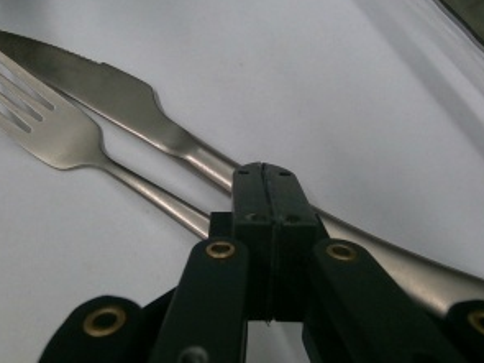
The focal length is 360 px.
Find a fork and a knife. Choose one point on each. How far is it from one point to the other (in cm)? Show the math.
Fork: at (50, 127), depth ≈ 13.2 cm
Knife: at (102, 87), depth ≈ 13.8 cm
Difference across the image ≈ 2.4 cm
Depth difference = 13.8 - 13.2 = 0.6 cm
Straight-line distance = sqrt(difference across the image^2 + depth difference^2) = sqrt(2.4^2 + 0.6^2) = 2.5 cm
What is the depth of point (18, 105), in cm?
13.8
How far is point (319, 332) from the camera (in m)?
0.065
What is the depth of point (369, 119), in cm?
13.0
